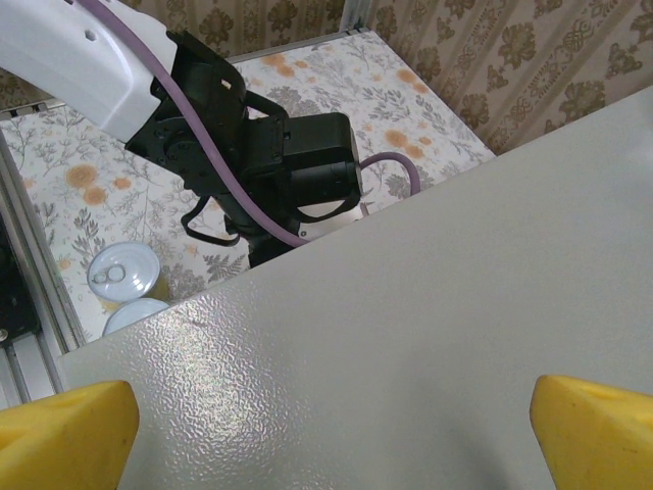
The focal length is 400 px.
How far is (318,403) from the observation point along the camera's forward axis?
131 millimetres

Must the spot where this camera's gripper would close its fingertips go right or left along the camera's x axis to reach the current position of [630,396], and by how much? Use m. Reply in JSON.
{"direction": "right", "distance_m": 0.057}

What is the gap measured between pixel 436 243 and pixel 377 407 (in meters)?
0.074

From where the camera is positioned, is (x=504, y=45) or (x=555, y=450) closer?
(x=555, y=450)

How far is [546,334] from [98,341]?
0.166 metres

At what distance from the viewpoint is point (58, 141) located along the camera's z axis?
1.882ft

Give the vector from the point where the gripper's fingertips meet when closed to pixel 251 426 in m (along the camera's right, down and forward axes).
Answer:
(-0.026, 0.021, 0.031)

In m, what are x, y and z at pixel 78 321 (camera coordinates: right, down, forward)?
(-0.293, 0.089, 0.459)

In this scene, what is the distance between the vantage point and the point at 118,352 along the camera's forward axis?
12.7 cm

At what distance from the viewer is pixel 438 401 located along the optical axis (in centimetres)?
13.9

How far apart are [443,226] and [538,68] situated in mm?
591

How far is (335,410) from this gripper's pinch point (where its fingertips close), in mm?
42

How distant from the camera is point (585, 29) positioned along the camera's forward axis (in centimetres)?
55.0

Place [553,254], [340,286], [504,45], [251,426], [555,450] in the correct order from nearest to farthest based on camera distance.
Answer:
[555,450] < [251,426] < [340,286] < [553,254] < [504,45]

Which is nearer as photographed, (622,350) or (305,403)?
(305,403)

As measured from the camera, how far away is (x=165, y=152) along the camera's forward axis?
25.3 centimetres

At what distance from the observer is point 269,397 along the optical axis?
129 millimetres

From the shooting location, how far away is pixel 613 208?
8.07 inches

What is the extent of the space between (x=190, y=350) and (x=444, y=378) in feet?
0.294

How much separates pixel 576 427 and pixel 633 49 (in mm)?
631

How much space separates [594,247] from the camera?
0.189m

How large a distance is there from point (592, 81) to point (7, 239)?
813 millimetres

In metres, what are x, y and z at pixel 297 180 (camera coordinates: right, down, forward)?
(-0.024, -0.048, 0.300)

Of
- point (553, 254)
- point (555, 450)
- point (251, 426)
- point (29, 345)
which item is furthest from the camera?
point (29, 345)

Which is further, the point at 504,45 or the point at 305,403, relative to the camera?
the point at 504,45

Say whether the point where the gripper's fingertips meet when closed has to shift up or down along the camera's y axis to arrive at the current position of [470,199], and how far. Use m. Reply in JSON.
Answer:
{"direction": "up", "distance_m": 0.057}

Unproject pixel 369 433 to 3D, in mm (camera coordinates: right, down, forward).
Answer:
(13, 62, 130)
